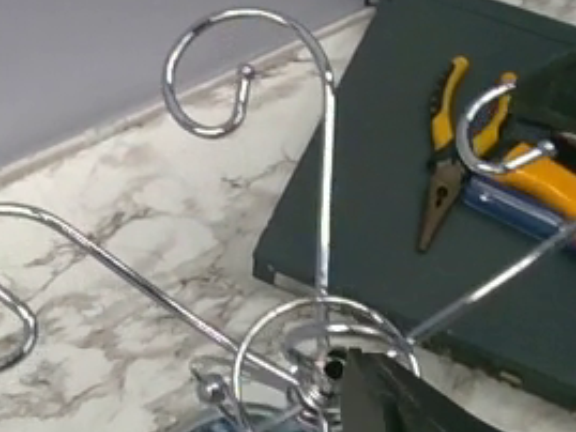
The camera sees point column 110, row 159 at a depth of 66.0 centimetres.
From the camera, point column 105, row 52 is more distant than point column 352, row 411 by 47.5 centimetres.
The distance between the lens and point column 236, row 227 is 63.7 centimetres.
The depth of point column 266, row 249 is 58.1 centimetres.
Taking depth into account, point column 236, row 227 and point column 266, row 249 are 6.3 centimetres apart.
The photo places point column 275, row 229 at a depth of 58.9 centimetres.
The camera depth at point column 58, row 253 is 61.7 centimetres.
